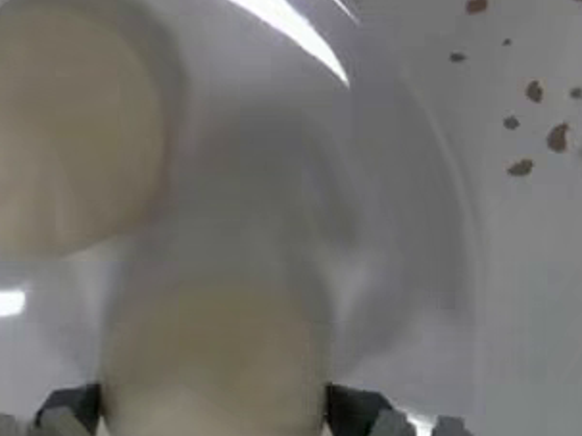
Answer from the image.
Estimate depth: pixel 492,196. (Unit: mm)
261 mm
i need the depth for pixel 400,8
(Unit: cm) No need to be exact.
25 cm
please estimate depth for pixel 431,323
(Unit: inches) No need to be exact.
10 in
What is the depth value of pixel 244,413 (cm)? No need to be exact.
22 cm
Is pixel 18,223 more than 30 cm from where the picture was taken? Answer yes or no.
No
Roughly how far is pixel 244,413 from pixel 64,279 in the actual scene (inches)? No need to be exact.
3 in
